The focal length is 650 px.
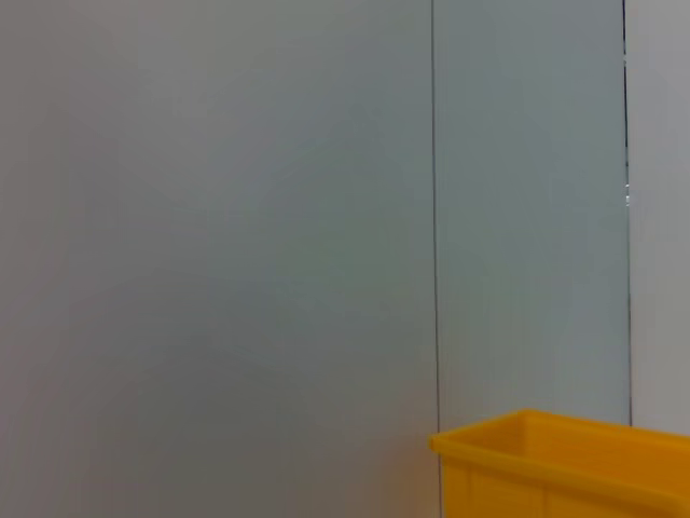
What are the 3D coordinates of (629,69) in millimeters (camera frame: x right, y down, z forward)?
(386, -256, 880)

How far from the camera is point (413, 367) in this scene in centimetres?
57.3

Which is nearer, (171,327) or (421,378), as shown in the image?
(171,327)

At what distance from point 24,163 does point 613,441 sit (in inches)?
18.81

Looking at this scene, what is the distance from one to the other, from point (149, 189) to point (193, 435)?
0.520 feet

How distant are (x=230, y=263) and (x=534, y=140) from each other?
41.7 cm

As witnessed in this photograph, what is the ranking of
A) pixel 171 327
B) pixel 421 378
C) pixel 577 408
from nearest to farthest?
pixel 171 327, pixel 421 378, pixel 577 408

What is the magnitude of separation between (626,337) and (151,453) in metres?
0.689

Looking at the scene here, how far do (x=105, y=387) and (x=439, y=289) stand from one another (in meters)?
0.318

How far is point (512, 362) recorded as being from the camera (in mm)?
681

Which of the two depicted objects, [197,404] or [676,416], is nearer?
[197,404]

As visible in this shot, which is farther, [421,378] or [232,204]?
[421,378]

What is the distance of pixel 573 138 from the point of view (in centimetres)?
78.0

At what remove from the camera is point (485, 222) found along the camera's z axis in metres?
0.653

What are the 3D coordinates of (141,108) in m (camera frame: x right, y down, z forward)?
(-0.119, -0.094, 0.403)

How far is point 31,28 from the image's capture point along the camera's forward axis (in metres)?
0.359

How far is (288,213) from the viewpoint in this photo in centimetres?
48.1

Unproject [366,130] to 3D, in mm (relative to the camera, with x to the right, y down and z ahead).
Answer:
(23, -108, 538)

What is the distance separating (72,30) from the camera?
1.227 ft

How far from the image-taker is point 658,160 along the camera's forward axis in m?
0.855

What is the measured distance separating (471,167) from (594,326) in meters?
0.306

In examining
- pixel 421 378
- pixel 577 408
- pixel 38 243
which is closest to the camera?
pixel 38 243

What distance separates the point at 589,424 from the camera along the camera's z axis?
559 mm
